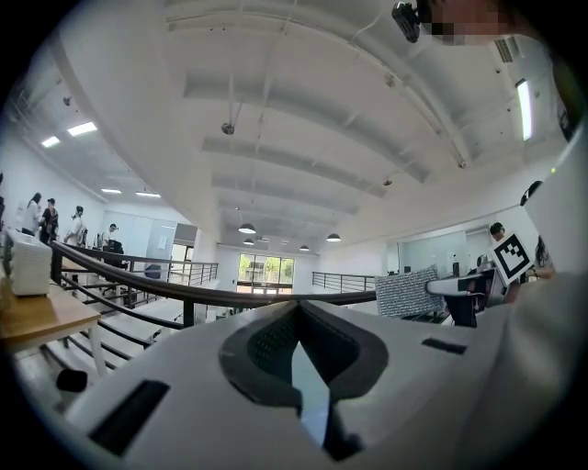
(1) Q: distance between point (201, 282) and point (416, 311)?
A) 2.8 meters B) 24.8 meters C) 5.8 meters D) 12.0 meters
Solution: C
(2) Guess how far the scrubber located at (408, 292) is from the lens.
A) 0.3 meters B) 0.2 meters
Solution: B
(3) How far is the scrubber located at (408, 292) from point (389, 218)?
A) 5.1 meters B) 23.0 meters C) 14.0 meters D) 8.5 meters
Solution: A
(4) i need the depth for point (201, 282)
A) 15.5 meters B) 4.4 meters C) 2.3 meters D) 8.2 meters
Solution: B
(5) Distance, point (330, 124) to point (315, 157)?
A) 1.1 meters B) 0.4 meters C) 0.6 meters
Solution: A
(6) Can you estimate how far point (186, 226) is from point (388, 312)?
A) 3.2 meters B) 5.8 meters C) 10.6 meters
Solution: B
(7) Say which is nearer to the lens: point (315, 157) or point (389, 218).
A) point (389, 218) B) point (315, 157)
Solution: B
